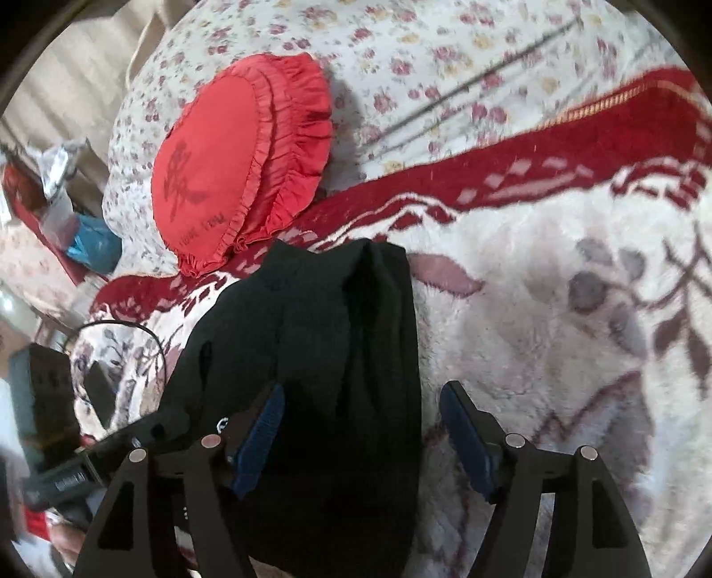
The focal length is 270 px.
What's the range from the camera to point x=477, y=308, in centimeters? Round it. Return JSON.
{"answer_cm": 14}
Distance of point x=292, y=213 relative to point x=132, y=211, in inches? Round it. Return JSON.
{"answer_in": 26}
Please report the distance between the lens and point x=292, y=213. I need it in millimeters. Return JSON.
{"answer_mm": 317}
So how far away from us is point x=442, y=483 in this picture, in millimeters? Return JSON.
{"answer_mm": 102}
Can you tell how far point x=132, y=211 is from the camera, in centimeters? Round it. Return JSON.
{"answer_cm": 56}
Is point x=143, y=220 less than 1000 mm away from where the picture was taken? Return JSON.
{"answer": true}
